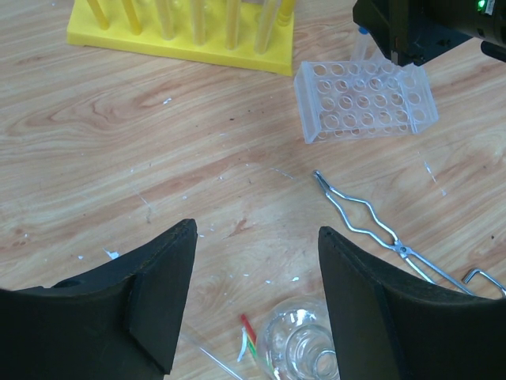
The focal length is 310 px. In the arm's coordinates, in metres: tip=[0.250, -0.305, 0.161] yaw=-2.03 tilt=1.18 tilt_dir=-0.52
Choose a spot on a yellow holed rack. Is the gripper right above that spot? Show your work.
Yellow holed rack: at (236, 33)
Where the gripper would land: (237, 258)
Offset right in the picture ≈ -0.013 m
Offset up in the picture ≈ 0.213 m
Picture right, in the arm's axes = (cos(yaw), sin(yaw)) = (cos(-2.03), sin(-2.03)) = (-0.443, -0.896)
Picture up, in the arm's axes = (-sin(yaw), cos(yaw)) = (0.896, -0.443)
Move = offset right × picture right + offset up × picture up = -0.013 × (-0.443, -0.896) + 0.213 × (0.896, -0.443) = (0.197, -0.083) m
Target = tip + move = (0.250, -0.305) + (0.197, -0.083) = (0.447, -0.388) m
Length of the move = √(0.197² + (-0.083)²) = 0.214 m
Lined up (within 0.02 m)? 0.214 ≥ 0.02, so no
